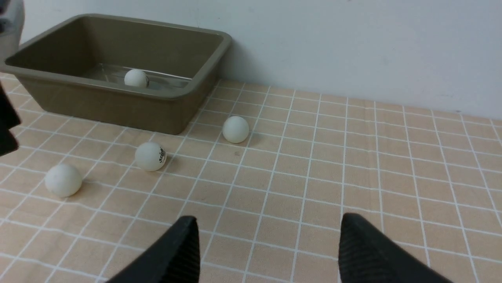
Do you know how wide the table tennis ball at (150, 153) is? I'd put it at 3.9 centimeters.
